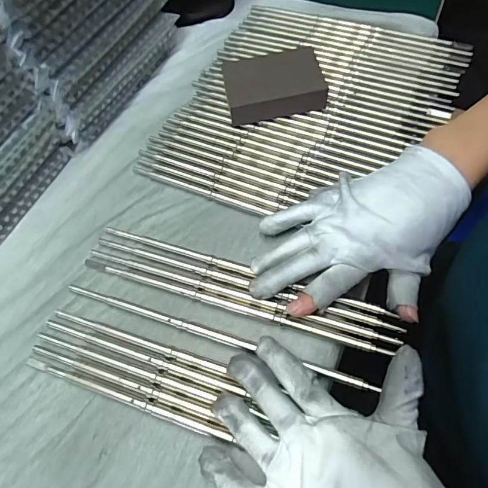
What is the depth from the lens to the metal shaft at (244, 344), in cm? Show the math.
Edges: (70, 287), (380, 391)
Actual size parallel to the image plane ≈ 25.2 cm
Size in the image = √((380 − 70)² + (391 − 287)²) = 327 px
Focal length ≈ 390 px
Distance from the camera = focal length × actual size / size in the image = 390 × 25.2 / 327 = 30.1 cm
